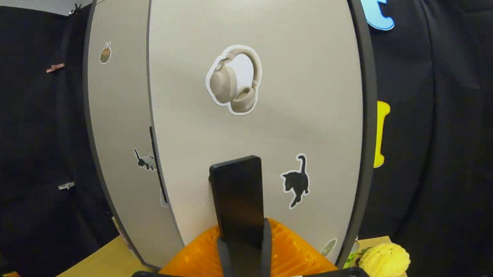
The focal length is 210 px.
Along the viewing direction, how far away is the headphone sticker located at (233, 95), in inches? roughly 5.1 in
How broad is the headphone sticker located at (233, 95), in inches? roughly 1.4 in
